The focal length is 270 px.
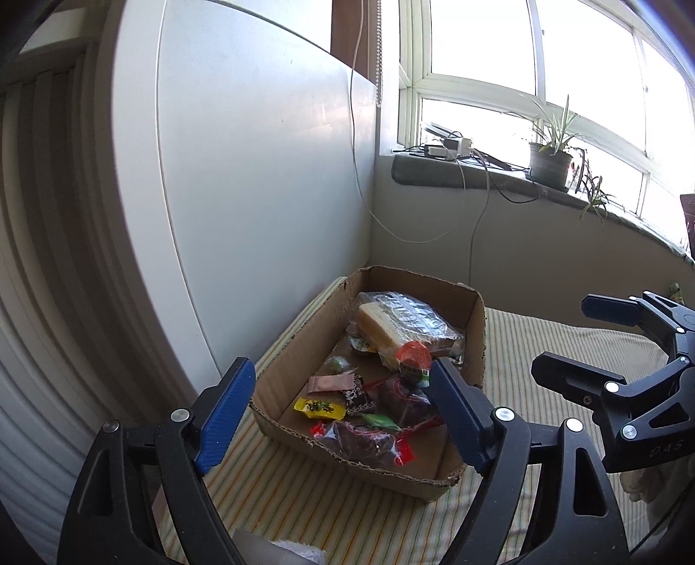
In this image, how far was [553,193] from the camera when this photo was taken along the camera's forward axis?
508 mm

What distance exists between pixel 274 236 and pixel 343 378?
18.2 centimetres

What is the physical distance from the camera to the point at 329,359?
0.286m

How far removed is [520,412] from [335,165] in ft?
1.506

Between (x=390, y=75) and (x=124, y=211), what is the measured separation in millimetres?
830

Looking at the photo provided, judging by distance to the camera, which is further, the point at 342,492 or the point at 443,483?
the point at 342,492

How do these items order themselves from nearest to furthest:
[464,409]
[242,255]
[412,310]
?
1. [464,409]
2. [242,255]
3. [412,310]

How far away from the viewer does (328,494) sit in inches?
6.55

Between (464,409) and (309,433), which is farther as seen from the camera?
(309,433)

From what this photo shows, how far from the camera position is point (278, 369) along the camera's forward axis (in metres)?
0.219

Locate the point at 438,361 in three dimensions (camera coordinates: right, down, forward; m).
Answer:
(0.041, 0.031, 0.106)

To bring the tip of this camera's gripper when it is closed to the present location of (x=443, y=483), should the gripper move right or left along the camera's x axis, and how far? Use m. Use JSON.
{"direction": "right", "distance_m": 0.063}

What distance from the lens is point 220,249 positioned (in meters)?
0.226

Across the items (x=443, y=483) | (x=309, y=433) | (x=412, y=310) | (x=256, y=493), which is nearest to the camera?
(x=443, y=483)

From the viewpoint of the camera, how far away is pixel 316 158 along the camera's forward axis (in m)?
0.361

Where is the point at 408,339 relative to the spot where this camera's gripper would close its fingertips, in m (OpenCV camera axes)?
(0.061, 0.013, 0.109)

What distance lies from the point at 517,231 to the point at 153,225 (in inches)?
29.72

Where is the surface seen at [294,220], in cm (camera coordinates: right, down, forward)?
(-6.4, -9.1, 35.1)

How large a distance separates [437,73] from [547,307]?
1221mm

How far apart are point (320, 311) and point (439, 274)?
21.80 inches

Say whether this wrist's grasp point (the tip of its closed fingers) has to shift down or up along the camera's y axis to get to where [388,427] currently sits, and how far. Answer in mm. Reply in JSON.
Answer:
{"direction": "down", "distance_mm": 75}

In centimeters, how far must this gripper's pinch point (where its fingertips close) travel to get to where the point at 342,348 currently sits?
18.7

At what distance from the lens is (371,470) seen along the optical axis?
0.446 ft

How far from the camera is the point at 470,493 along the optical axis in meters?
0.156

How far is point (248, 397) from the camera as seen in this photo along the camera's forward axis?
0.100 meters

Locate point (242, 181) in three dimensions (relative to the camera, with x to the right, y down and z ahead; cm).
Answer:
(-9.6, -10.3, 23.1)
